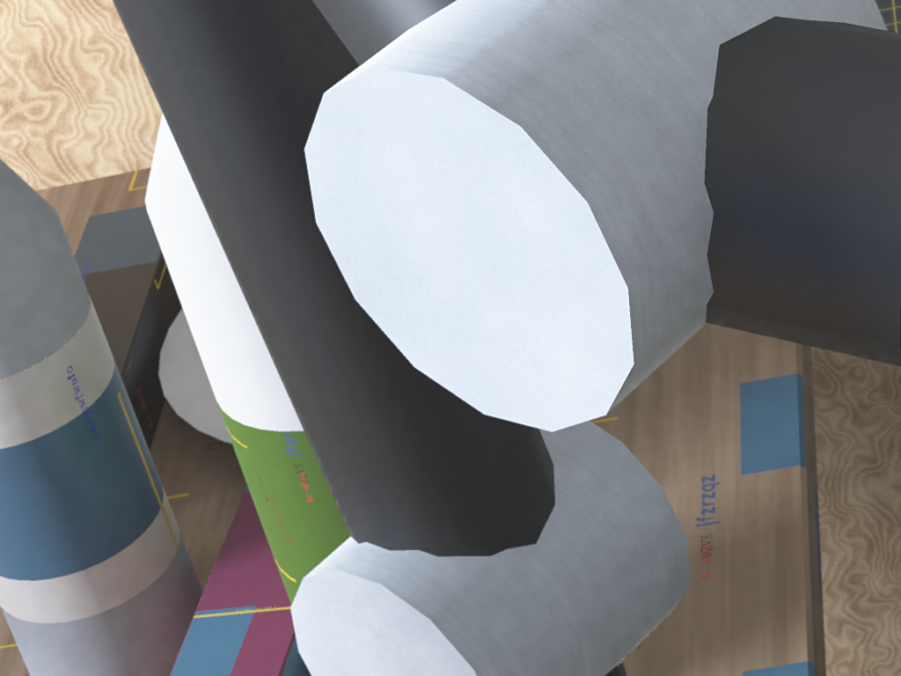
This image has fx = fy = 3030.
How far from the camera would you say the spot at pixel (797,359) is?
1255 millimetres, roughly.

Which is farther from the spot the photo was taken from, the spot at pixel (91,341) or the spot at pixel (612,38)?
I'd go with the spot at pixel (91,341).

Camera distance of the spot at pixel (272,467)?
1027 millimetres from the camera.

Depth of the spot at pixel (142,147) from the viewer?
Approximately 1741 millimetres.

What is the depth value of the spot at pixel (636,451)?
It's roughly 1228 millimetres from the lens.

distance camera the spot at pixel (255,657)
1111 millimetres, roughly.

